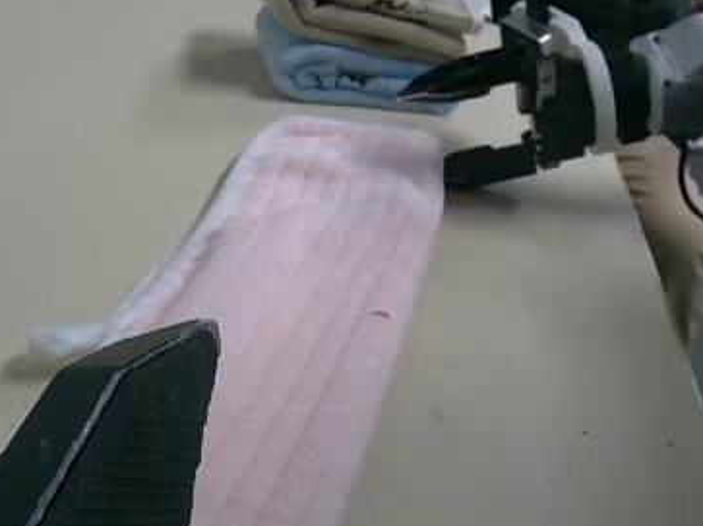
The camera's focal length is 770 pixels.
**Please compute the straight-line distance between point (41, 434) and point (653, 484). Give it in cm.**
Approx. 26.6 cm

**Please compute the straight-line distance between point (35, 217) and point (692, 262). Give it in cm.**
Approx. 75.7 cm

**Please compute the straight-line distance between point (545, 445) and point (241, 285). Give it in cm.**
Approx. 14.4 cm

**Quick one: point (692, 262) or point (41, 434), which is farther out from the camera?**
Point (692, 262)

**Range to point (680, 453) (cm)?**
Approx. 29.9 cm

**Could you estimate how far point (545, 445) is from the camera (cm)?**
Approx. 29.3 cm

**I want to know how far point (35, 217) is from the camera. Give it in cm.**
Approx. 37.7 cm

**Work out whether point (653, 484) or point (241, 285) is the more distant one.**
Point (241, 285)

